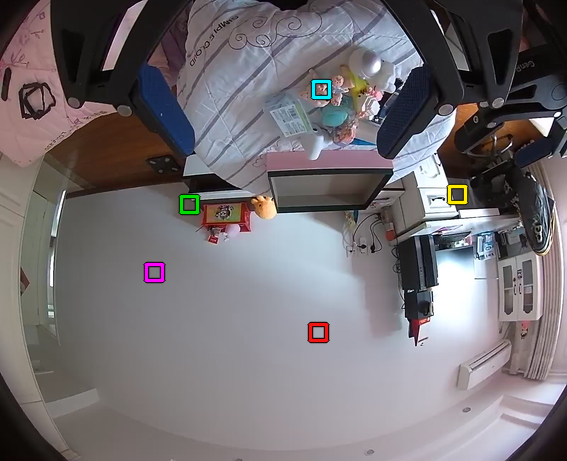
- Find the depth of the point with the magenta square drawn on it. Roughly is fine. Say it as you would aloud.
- one hundred fifty-eight centimetres
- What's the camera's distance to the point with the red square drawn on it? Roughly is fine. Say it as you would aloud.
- one hundred forty-five centimetres
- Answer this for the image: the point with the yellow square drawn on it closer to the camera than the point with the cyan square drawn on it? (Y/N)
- N
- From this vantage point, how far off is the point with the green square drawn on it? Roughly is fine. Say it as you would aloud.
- one hundred seventy-five centimetres
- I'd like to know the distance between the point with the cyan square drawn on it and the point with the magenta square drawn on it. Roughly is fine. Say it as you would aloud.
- one hundred ninety centimetres
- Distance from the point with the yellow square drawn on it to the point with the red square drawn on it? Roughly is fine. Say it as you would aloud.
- one hundred ninety-three centimetres
